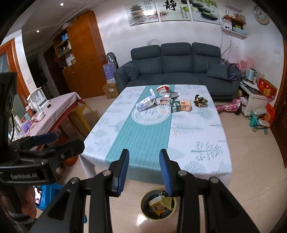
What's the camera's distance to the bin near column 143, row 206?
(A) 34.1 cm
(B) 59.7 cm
(B) 59.7 cm
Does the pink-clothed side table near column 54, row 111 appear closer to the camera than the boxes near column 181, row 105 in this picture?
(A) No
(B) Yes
(A) No
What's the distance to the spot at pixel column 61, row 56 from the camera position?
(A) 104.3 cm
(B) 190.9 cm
(B) 190.9 cm
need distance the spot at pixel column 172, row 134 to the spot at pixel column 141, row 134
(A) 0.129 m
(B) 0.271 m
(A) 0.129 m
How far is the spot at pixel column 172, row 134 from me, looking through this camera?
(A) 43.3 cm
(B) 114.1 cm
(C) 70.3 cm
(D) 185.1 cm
(A) 43.3 cm
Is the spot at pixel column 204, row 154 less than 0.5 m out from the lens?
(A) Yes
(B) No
(A) Yes
